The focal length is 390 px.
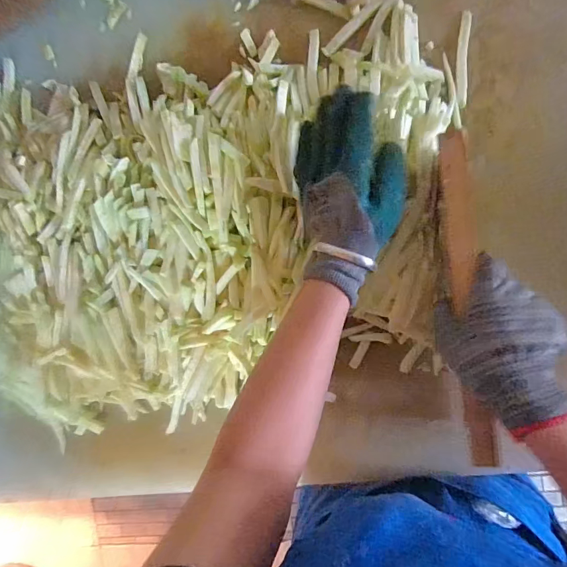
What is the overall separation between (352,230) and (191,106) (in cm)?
24.8

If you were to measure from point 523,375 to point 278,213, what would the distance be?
26.9 centimetres

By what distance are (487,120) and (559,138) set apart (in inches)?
3.08

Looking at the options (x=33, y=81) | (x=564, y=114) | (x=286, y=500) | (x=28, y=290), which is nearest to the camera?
(x=286, y=500)

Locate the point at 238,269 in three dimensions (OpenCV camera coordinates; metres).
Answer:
(-0.051, -0.016, 0.449)

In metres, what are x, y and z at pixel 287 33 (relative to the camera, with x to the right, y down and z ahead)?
(0.005, -0.297, 0.466)

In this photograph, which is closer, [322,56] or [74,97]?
[322,56]

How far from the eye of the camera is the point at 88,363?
47.4 centimetres

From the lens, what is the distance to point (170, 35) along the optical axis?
1.622 feet

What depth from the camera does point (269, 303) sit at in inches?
16.98

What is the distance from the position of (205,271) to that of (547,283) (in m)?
0.388

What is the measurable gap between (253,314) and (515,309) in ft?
0.815

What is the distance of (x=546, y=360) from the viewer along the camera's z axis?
31.2cm

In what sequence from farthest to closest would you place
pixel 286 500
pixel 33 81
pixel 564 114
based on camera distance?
pixel 33 81
pixel 564 114
pixel 286 500

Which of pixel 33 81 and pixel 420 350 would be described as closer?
pixel 420 350

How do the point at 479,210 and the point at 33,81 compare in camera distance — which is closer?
the point at 479,210

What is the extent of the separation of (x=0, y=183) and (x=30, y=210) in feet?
0.184

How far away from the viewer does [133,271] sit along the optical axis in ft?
1.479

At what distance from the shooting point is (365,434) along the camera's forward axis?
0.482 metres

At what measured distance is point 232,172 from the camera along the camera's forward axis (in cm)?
42.3

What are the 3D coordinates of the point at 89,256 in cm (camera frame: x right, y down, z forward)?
(-22.8, -3.2, 46.1)

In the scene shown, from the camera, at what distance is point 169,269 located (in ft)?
1.488

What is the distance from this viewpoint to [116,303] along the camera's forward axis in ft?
1.514
